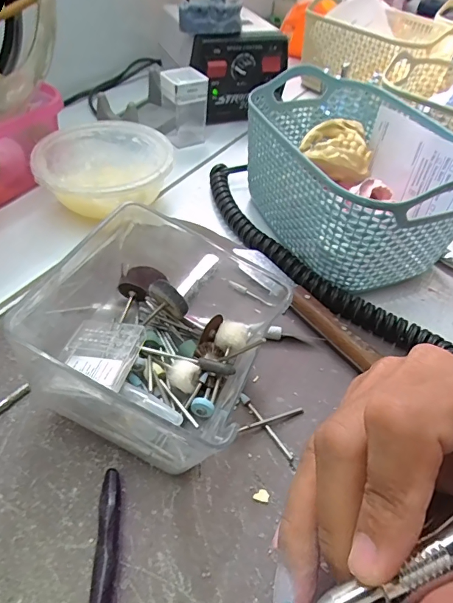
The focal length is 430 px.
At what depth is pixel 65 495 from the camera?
0.192m

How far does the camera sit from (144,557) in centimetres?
17.9

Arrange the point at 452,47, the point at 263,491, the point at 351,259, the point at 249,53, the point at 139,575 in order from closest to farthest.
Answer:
the point at 139,575
the point at 263,491
the point at 351,259
the point at 249,53
the point at 452,47

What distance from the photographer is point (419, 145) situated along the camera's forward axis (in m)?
0.313

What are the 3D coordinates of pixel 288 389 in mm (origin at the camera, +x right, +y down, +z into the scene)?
(35, 50, 240)

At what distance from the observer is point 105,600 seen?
0.159 m

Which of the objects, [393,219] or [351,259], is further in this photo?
[351,259]

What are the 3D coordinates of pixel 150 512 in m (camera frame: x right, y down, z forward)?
(-0.034, 0.094, 0.191)

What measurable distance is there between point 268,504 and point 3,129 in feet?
1.025

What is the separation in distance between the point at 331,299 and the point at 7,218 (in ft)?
0.781

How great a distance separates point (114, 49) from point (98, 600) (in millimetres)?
625

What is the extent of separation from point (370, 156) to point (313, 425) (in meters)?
0.231

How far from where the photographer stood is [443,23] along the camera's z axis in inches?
19.21

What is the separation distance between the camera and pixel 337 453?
0.420 feet

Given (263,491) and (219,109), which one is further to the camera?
(219,109)

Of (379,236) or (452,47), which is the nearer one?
(379,236)

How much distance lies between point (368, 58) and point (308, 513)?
18.97 inches

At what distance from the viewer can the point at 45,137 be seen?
329mm

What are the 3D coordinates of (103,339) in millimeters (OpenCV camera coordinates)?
(-62, 19, 214)

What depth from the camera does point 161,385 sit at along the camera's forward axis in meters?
0.214

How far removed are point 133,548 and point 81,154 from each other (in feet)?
0.885

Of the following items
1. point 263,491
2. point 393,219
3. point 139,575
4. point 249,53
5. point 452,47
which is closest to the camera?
point 139,575

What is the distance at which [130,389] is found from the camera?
7.95 inches
